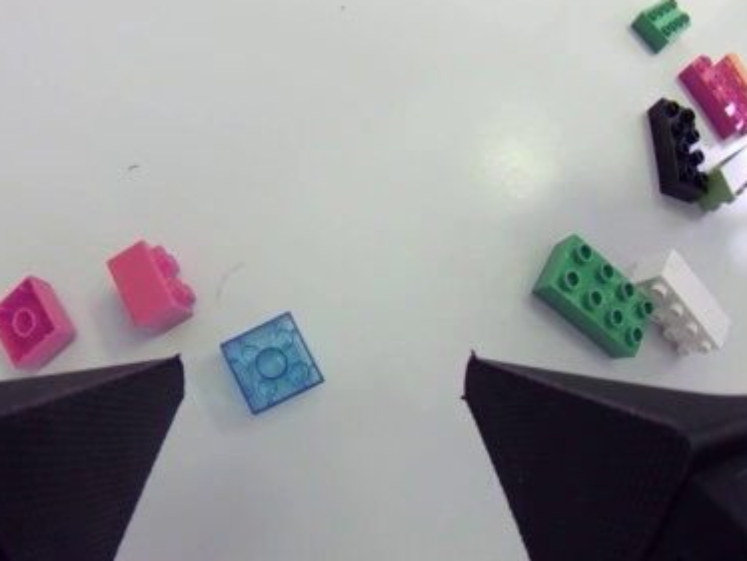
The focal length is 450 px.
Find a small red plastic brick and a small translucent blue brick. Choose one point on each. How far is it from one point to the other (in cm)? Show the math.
Small red plastic brick: at (156, 296), depth ≈ 16.9 cm
Small translucent blue brick: at (268, 354), depth ≈ 17.4 cm
Offset in the image plane ≈ 4.9 cm
Depth offset = 17.4 − 16.9 = 0.5 cm
Straight-line distance = √(offset in the image plane² + depth offset²) = √(4.9² + 0.5²) = 4.9 cm
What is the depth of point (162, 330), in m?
0.19
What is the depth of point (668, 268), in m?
0.18
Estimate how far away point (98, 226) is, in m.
0.21
